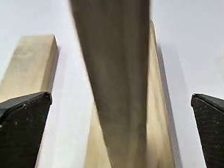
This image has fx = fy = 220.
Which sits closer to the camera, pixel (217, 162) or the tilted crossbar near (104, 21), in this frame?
The tilted crossbar near (104, 21) sits closer.
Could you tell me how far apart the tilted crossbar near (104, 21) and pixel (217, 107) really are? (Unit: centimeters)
Around 5.7 centimeters.
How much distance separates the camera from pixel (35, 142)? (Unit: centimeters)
Estimated at 8.7 centimeters.
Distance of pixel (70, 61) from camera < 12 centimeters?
No
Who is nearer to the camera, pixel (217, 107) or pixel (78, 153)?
Pixel (217, 107) is the nearer one.
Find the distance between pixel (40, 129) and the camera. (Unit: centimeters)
About 9.1 centimeters from the camera.
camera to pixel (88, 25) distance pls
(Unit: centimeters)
Maybe 4.0 centimeters.
